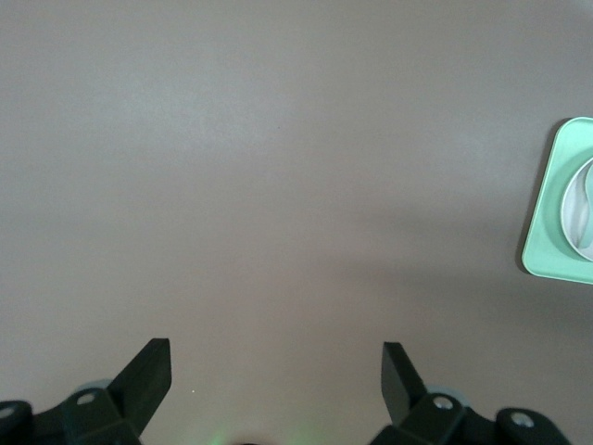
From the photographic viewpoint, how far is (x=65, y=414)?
101mm

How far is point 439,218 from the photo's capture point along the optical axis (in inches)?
23.94

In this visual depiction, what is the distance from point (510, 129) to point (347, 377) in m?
0.513

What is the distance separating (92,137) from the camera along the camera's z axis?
598 millimetres

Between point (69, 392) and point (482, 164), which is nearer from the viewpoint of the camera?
point (482, 164)

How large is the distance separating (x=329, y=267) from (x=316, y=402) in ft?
0.873

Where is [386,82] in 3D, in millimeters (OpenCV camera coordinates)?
(140, -230, 572)

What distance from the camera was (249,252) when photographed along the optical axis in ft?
2.055

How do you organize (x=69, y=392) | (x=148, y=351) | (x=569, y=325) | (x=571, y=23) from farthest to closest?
(x=69, y=392)
(x=569, y=325)
(x=571, y=23)
(x=148, y=351)

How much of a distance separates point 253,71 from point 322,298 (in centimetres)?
39.9

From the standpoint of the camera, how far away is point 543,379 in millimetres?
654

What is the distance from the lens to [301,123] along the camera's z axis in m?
0.586

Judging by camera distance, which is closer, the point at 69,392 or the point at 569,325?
the point at 569,325

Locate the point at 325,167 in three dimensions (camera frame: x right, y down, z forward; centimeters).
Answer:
(4.4, -9.8, 59.8)

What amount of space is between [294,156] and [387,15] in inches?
10.28

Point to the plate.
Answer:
(581, 209)

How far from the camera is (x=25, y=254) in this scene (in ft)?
2.090

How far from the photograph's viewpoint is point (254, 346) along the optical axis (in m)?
0.657
